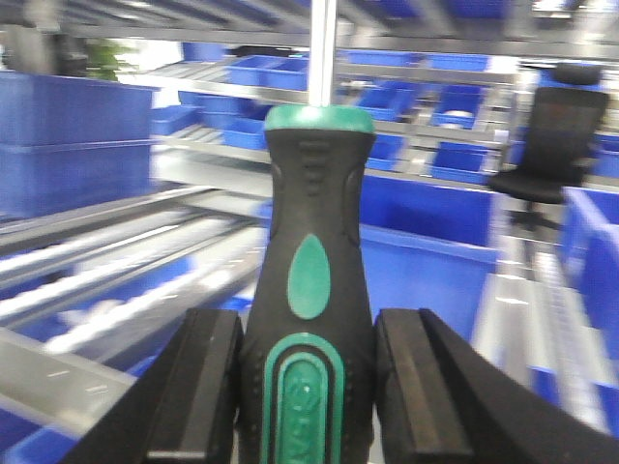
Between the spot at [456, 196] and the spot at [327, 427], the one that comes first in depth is the spot at [327, 427].
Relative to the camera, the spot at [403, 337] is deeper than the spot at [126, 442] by 0.029 m.
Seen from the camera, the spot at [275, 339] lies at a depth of 0.101 m.
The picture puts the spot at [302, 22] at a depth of 1.108 m.
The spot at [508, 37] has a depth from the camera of 1.053 m.
